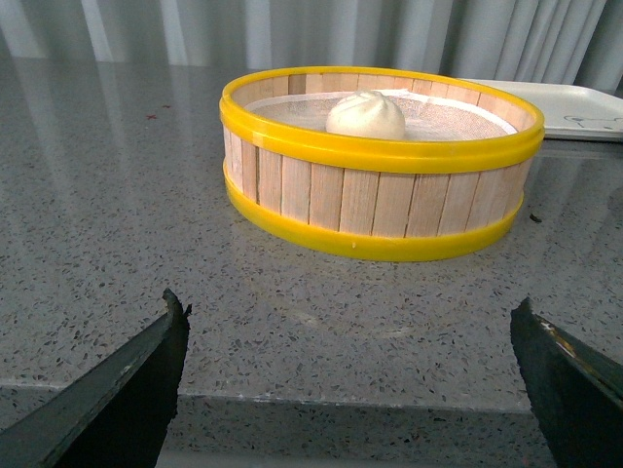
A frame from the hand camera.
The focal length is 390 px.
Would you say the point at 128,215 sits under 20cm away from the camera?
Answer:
no
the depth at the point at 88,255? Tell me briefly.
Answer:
Around 21.0cm.
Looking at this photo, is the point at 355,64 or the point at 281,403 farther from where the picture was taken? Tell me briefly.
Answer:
The point at 355,64, I'd say.
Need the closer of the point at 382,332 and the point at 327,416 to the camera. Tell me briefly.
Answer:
The point at 327,416 is the nearer one.
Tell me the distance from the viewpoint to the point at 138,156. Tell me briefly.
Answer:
It's about 33.7cm away.
